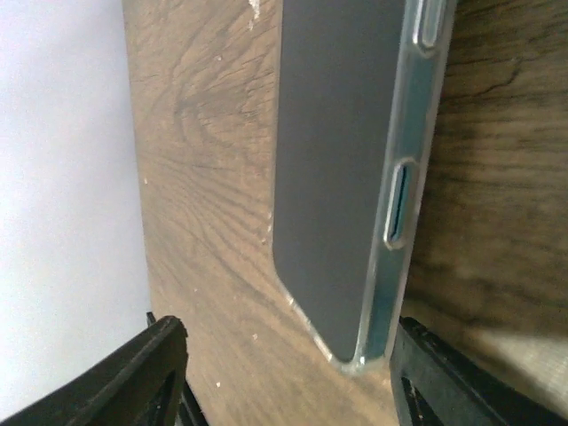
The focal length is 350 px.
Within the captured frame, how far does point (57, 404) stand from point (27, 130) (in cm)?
51.6

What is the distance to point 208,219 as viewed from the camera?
24.7 centimetres

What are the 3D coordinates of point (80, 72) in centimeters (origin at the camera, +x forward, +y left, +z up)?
(46.6, 27.5, 19.1)

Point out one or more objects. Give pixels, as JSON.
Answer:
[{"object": "clear case", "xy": [395, 231]}]

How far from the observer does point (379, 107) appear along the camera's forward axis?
0.076 meters

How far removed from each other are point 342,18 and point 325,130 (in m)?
0.029

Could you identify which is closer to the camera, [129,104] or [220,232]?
[220,232]

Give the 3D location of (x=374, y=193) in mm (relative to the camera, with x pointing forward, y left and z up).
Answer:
(81, -22, 4)

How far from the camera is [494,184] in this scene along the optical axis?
0.254 feet

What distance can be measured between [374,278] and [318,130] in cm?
4.6

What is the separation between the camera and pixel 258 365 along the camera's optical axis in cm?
20.4

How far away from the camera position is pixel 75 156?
1.593 ft

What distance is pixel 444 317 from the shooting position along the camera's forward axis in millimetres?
93

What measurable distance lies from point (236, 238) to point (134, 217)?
39.4 centimetres

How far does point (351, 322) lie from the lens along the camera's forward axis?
9.7 centimetres

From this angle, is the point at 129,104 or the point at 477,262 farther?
the point at 129,104

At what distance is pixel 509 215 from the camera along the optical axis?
0.248 feet
